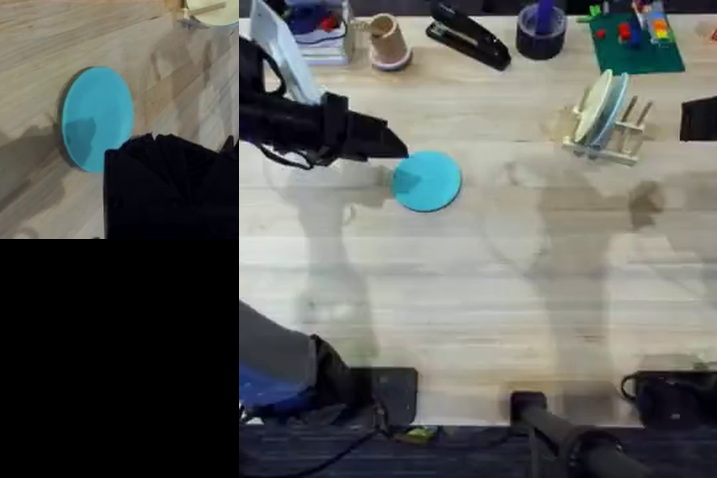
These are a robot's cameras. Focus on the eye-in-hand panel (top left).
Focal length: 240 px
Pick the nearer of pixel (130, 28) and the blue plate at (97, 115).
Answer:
The blue plate at (97, 115).
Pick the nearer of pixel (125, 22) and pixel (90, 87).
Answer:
Pixel (90, 87).
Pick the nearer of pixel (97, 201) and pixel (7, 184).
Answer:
Pixel (7, 184).
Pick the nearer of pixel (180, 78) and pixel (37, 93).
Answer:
Pixel (37, 93).
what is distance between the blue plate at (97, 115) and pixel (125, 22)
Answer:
12.3cm.
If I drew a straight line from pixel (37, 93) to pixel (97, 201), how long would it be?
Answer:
14.8cm.
